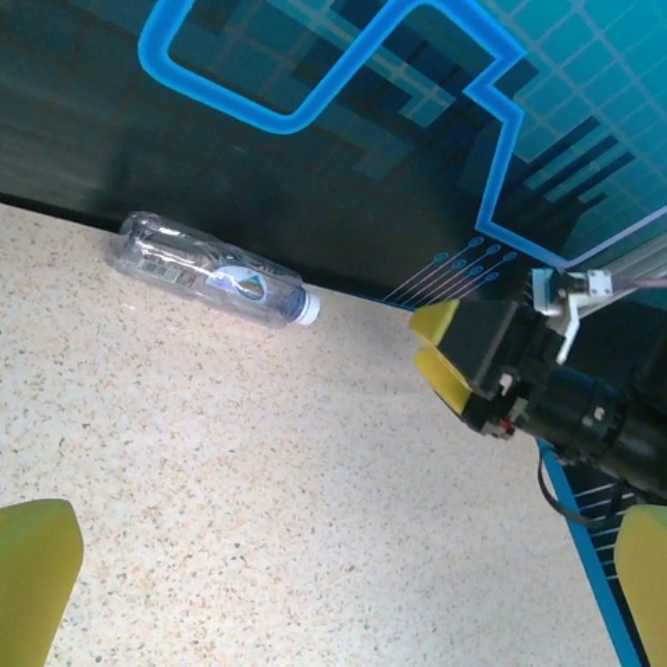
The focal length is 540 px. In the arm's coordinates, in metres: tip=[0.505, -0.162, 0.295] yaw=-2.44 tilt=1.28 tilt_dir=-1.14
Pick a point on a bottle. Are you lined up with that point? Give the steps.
Bottle: pixel (177, 257)
Going straight down, the gripper lands: left of the image
Error right in the image ≈ 0.022 m
Error up in the image ≈ 0.274 m
Image right, in the arm's axes = (cos(yaw), sin(yaw)) = (cos(-2.44), sin(-2.44)) = (-0.764, -0.645)
Image up, in the arm's axes = (-sin(yaw), cos(yaw)) = (0.645, -0.764)
Move = error right · image right + error up · image up = 0.022 · (-0.764, -0.645) + 0.274 · (0.645, -0.764) = (0.160, -0.224) m
Target = tip + move = (0.505, -0.162) + (0.160, -0.224) = (0.665, -0.386) m
Length of the move = √(0.160² + (-0.224)²) = 0.275 m
Lined up (within 0.02 m)? 0.275 ≥ 0.02, so no
